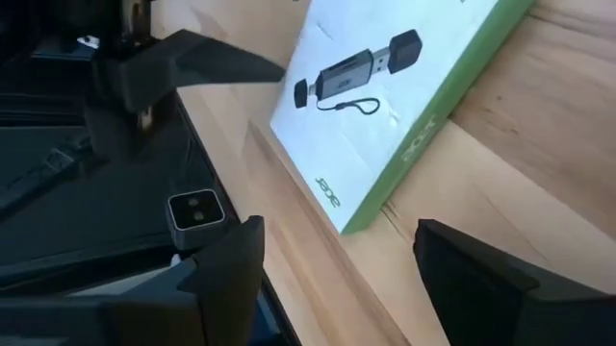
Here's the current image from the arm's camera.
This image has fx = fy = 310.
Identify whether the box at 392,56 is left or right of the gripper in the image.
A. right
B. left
A. right
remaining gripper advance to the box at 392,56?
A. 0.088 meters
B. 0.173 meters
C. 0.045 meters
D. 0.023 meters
D. 0.023 meters
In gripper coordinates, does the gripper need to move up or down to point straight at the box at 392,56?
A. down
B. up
B. up
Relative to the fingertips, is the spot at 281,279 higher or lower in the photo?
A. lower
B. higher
A. lower
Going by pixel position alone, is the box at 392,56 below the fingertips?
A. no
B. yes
A. no
